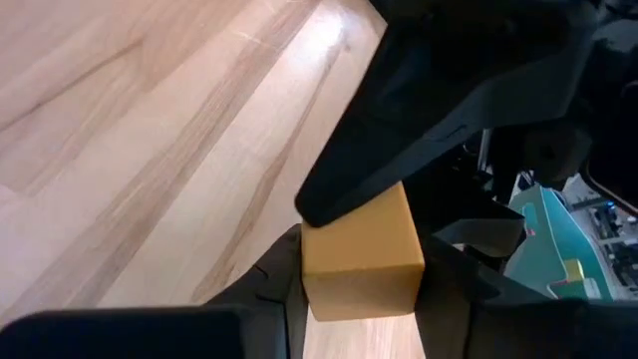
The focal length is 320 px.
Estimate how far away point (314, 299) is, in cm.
8.7
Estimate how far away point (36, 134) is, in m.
0.14
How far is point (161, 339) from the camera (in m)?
0.04
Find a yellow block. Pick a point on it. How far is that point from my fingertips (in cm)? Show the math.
Where the fingertips would meet: at (352, 236), depth ≈ 10.9 cm
Yellow block: at (364, 263), depth ≈ 8.0 cm
Forward = object depth − fingertip depth = 8.0 − 10.9 = -2.9 cm
Right of the fingertips ≈ 0.0 cm
Down from the fingertips ≈ 0.2 cm
Total distance = √(forward² + right² + down²) = √((-2.9)² + 0.0² + 0.2²) = 2.9 cm
